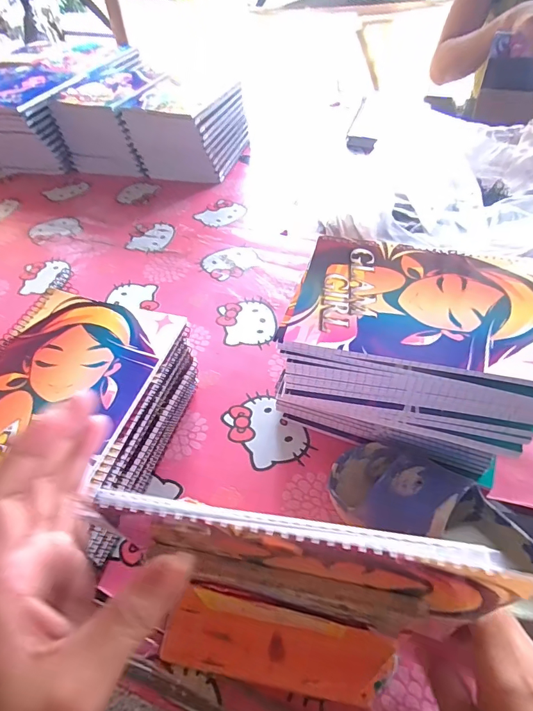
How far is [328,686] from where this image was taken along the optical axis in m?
0.280

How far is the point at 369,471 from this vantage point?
377 mm

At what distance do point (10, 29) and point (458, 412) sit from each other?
2079mm

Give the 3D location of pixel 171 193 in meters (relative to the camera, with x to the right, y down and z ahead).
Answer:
(-0.175, -0.298, 0.777)

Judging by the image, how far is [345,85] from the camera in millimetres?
1595

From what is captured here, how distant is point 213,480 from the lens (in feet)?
1.281

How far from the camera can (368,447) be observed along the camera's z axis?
14.99 inches

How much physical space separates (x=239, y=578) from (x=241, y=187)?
69.2 centimetres

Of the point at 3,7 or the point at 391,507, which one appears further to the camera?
the point at 3,7

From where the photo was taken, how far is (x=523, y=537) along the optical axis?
12.85 inches

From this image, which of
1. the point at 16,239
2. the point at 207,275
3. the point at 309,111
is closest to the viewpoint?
the point at 207,275

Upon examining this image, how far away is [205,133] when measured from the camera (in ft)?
2.364

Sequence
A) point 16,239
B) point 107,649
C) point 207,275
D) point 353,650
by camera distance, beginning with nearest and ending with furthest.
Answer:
point 107,649, point 353,650, point 207,275, point 16,239

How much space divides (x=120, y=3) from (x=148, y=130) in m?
0.983

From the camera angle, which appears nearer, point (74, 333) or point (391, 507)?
point (391, 507)

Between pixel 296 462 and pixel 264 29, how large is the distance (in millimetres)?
1743

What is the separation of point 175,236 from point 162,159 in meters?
0.216

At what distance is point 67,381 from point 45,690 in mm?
234

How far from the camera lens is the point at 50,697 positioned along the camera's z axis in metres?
0.146

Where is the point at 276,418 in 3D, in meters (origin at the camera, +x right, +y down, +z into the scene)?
(0.010, 0.065, 0.434)

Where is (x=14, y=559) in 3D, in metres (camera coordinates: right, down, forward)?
(-0.097, 0.079, 0.163)

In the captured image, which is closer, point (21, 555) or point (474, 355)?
point (21, 555)

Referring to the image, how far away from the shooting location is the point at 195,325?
53.3 centimetres
